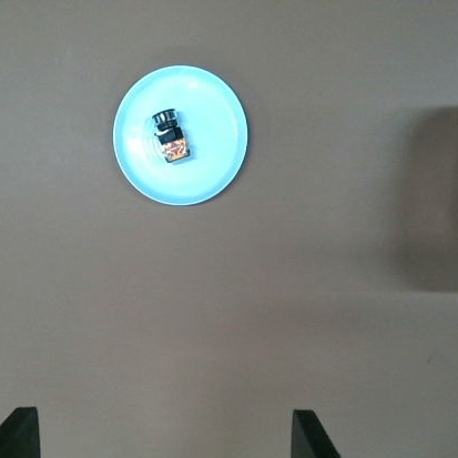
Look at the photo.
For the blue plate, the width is 7.2 inches.
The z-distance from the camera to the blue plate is 23.2 inches.
